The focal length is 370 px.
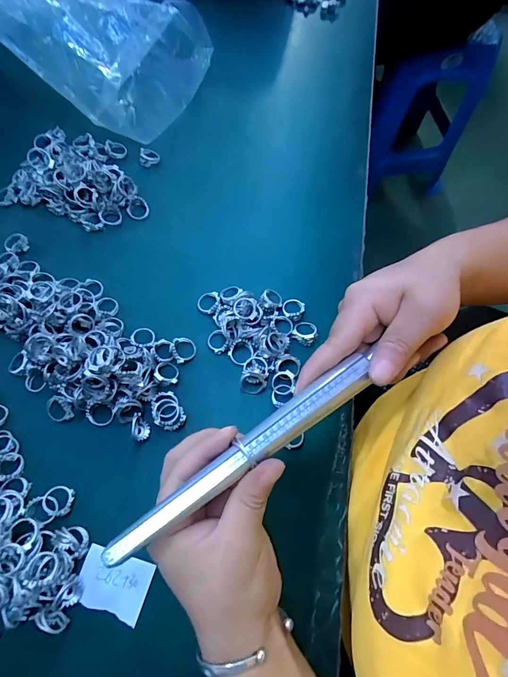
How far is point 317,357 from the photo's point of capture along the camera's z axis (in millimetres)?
238

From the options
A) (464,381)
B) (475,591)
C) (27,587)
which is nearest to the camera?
(475,591)

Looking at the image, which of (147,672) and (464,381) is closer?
(464,381)

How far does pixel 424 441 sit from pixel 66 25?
528 mm

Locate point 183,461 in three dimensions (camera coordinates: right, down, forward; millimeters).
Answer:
(-41, 72, 214)

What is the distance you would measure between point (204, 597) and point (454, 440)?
156 mm

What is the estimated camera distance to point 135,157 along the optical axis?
425 mm

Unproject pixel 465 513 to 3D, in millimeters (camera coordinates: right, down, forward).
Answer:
(101, 83, 174)

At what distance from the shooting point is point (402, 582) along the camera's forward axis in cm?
17.2

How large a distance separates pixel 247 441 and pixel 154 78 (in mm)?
502

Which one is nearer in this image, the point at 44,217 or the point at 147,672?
the point at 147,672

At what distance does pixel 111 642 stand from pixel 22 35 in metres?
0.59

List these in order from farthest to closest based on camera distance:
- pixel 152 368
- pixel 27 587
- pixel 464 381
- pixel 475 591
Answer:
pixel 152 368 > pixel 27 587 > pixel 464 381 > pixel 475 591

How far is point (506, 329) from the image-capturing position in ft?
0.69

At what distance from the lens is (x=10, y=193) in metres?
0.39

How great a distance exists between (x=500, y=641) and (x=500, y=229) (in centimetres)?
25.7

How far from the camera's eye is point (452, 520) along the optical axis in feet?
0.58

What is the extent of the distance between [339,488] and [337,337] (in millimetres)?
139

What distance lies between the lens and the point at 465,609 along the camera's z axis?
5.70 inches

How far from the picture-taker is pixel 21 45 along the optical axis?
1.346ft

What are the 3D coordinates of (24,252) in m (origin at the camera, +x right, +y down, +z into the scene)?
(-0.235, -0.088, 0.374)

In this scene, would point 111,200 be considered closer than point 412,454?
No

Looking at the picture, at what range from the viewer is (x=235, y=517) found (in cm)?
19.9
